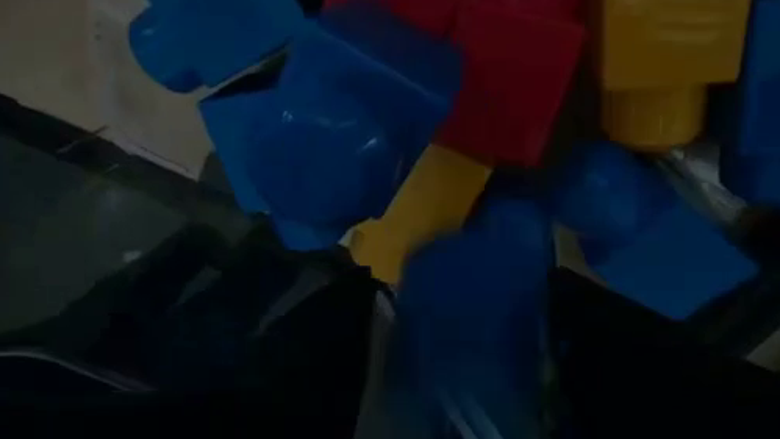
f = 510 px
### If the blue block near x=224, y=16 is handed over to where the red block near x=522, y=47 sits, which way does it travel in the image, left or right?
Right

### If the robot grabbed the blue block near x=224, y=16 when it meant to grab the red block near x=522, y=47, did it err to the right or left?
Left

